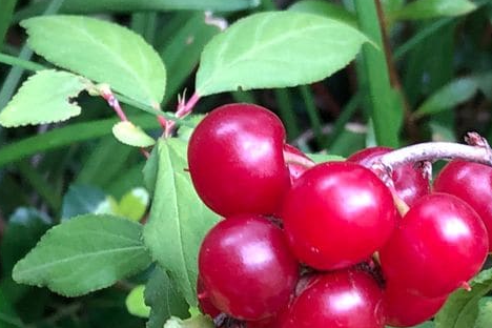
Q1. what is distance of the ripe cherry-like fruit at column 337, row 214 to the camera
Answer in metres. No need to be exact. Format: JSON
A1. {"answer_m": 0.14}

